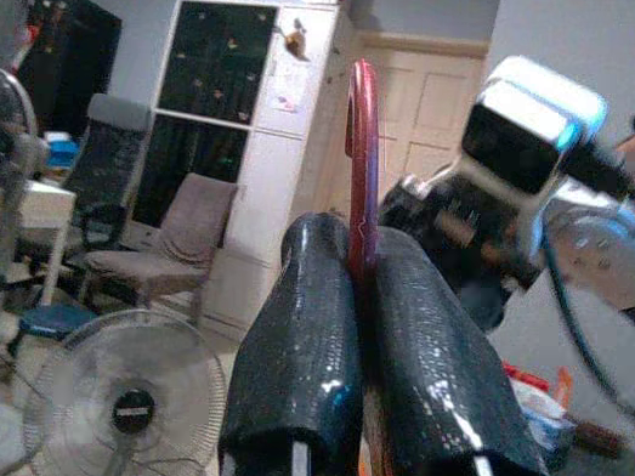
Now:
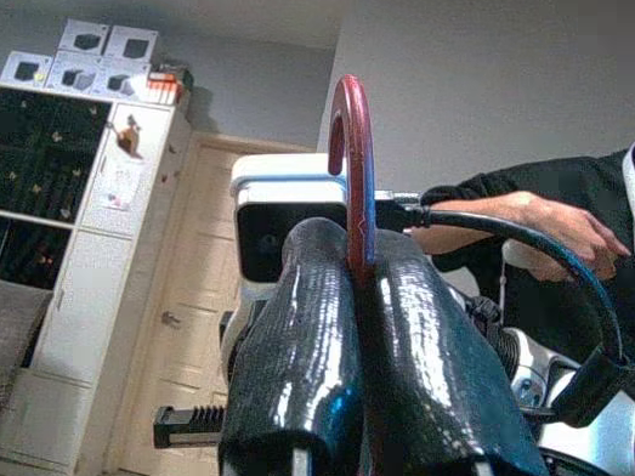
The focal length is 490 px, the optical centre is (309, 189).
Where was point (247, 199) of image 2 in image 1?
moved
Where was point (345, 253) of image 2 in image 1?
on the gripper
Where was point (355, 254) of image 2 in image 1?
on the gripper
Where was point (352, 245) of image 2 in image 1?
on the gripper
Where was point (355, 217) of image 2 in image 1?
on the gripper
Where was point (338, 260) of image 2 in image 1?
on the gripper
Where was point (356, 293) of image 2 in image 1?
on the gripper
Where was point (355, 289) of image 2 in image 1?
on the gripper
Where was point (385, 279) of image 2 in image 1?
on the gripper
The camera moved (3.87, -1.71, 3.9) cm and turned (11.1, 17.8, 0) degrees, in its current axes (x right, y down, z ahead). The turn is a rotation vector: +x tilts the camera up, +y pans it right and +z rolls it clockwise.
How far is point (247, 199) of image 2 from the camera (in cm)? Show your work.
Same point in image 1: it moved, so can't triangulate
Depth by eye: about 17.4 cm
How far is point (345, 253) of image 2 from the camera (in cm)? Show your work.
Same point in image 1: it moves with the camera, so can't triangulate
Depth by eye: about 8.1 cm
